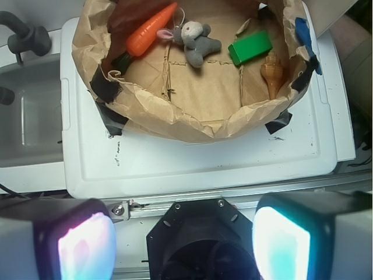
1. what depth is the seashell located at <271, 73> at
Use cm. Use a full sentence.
The seashell located at <271, 73> has a depth from the camera of 26.2 cm.
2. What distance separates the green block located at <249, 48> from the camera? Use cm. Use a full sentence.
Along the camera's viewing axis, the green block located at <249, 48> is 26.6 cm out.
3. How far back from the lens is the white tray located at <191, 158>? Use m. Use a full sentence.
From the lens, the white tray located at <191, 158> is about 0.279 m away.
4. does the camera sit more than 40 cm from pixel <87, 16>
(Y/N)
N
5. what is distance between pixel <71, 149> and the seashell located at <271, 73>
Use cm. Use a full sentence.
The distance from pixel <71, 149> to the seashell located at <271, 73> is 31.1 cm.
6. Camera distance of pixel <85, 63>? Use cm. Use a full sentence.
The camera sees pixel <85, 63> at a depth of 17.6 cm.
